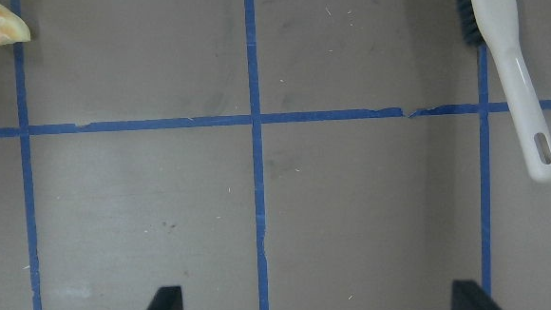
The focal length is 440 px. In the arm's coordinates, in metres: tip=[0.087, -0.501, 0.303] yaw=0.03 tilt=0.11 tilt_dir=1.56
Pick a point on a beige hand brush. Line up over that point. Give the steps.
Beige hand brush: pixel (499, 29)
Spot straight below the gripper: (294, 192)
Offset right in the picture ≈ 0.187 m
Offset up in the picture ≈ 0.150 m
Picture right, in the arm's axes = (cos(yaw), sin(yaw)) = (cos(0.03), sin(0.03)) = (1.000, 0.030)
Picture up, in the arm's axes = (-sin(yaw), cos(yaw)) = (-0.030, 1.000)
Move = offset right × picture right + offset up × picture up = 0.187 × (1.000, 0.030) + 0.150 × (-0.030, 1.000) = (0.182, 0.156) m
New position = tip + move = (0.087, -0.501) + (0.182, 0.156) = (0.269, -0.345) m
Distance to move = √(0.182² + 0.156²) = 0.240 m
Lined up before the move (within 0.02 m)? 0.240 ≥ 0.02, so no
